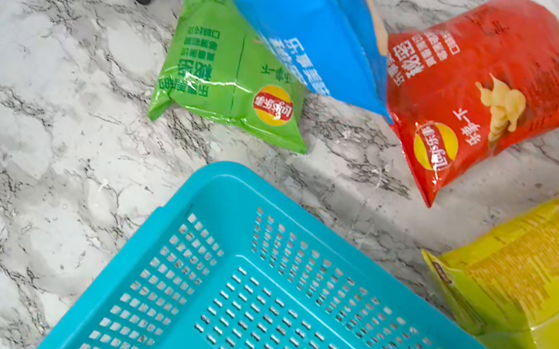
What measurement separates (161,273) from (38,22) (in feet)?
1.23

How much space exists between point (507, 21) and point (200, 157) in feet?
1.04

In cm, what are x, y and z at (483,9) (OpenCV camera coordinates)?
(19.0, -14.1, 39.9)

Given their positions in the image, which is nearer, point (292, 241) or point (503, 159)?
point (292, 241)

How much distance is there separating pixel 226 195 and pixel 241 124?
4.18 inches

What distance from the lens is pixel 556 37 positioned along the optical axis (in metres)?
0.40

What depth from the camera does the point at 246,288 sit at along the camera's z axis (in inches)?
14.46

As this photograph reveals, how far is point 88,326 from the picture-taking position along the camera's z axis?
26.0 centimetres

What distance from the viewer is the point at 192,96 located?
0.38m

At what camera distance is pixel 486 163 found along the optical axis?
0.42m

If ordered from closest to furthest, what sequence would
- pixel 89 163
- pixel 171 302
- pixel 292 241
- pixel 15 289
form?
pixel 292 241, pixel 171 302, pixel 15 289, pixel 89 163

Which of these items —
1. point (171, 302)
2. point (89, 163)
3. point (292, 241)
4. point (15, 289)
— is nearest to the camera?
point (292, 241)

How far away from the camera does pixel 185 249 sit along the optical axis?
1.035 feet

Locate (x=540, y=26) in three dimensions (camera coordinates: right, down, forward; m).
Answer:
(0.241, -0.125, 0.397)

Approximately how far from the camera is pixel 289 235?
0.992 ft

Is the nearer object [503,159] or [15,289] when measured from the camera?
[15,289]

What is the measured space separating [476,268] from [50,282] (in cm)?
38.1

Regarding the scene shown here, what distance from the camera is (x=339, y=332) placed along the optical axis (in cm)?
34.7

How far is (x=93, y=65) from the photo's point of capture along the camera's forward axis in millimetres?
471

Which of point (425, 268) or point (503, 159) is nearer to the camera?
point (425, 268)

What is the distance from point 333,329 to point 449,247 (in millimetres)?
136

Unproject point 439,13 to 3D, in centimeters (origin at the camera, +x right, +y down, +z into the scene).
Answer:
(18.7, -17.4, 50.0)

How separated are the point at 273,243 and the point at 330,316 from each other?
0.266 ft
